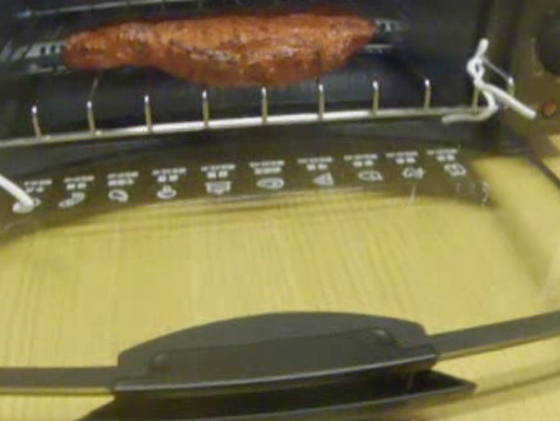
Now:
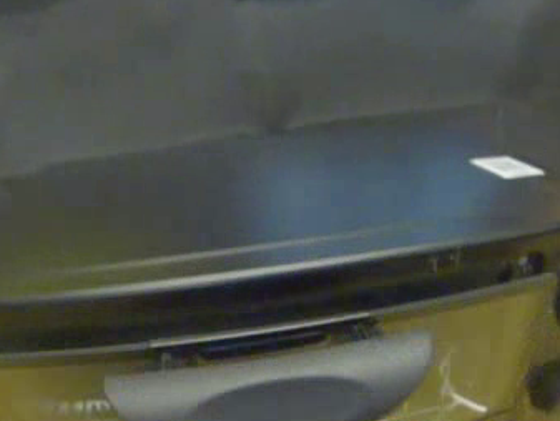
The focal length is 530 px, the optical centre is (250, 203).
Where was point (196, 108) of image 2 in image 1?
out of view
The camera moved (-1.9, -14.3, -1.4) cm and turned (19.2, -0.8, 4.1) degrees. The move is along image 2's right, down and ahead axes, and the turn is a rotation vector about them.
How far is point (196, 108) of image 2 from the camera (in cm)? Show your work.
In image 1: out of view, so can't triangulate
Estimated depth ≈ 57.8 cm
